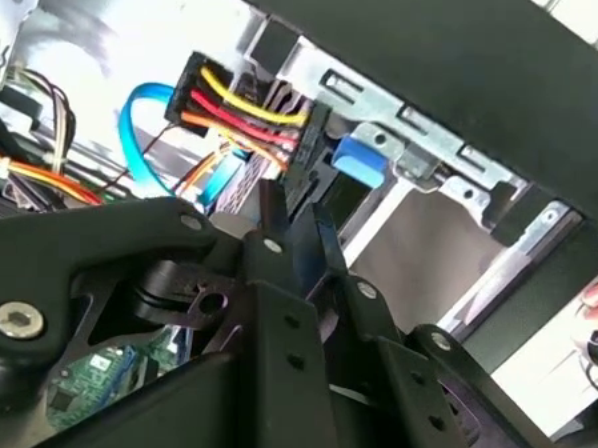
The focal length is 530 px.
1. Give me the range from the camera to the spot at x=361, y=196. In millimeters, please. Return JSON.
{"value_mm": 182}
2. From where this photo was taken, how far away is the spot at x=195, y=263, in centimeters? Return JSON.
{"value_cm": 11.3}
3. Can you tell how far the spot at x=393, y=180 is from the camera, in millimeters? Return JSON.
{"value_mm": 182}
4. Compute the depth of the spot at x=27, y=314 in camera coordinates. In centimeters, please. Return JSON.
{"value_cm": 6.8}
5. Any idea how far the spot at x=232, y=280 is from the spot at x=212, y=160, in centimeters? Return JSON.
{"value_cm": 15.5}
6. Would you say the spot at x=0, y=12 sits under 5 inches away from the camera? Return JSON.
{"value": false}
